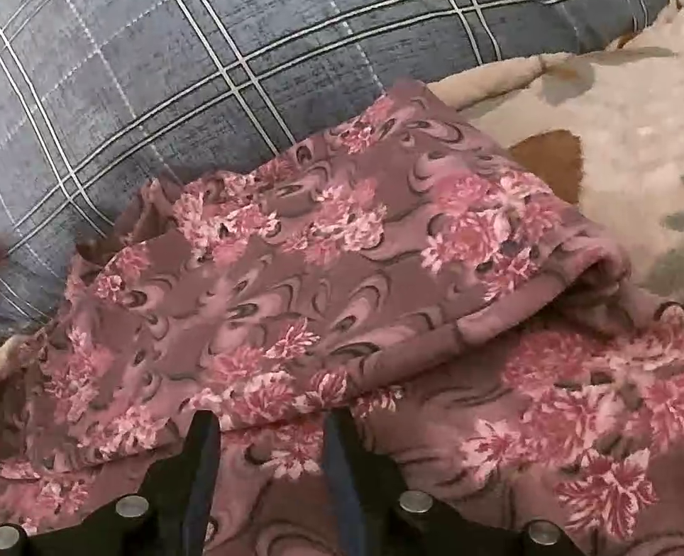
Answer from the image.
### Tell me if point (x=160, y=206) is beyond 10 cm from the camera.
yep

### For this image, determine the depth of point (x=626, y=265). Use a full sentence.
From the lens, point (x=626, y=265) is about 9.8 cm away.

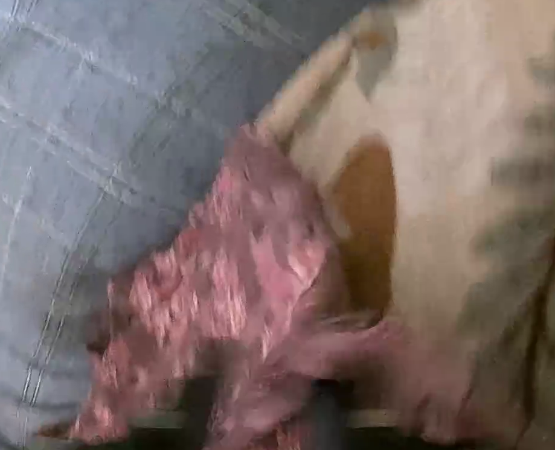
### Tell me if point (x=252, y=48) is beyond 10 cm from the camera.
yep

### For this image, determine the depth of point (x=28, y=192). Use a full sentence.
From the lens, point (x=28, y=192) is about 27.6 cm away.

